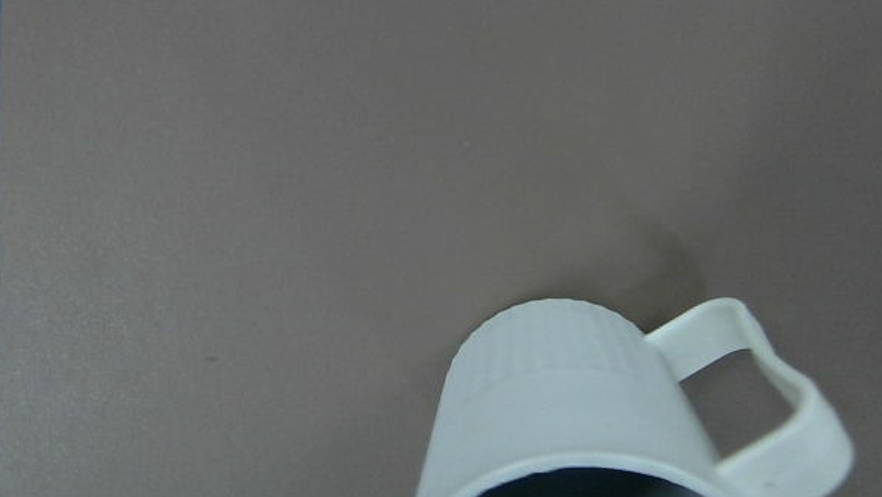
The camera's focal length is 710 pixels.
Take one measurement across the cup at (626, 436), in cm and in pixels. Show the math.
Actual size ≈ 10.6 cm
Edges: (431, 436), (847, 436)
Apparent size = 847 - 431 = 416 px
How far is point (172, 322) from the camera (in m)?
0.257
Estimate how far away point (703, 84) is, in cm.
22.8
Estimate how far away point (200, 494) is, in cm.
27.1
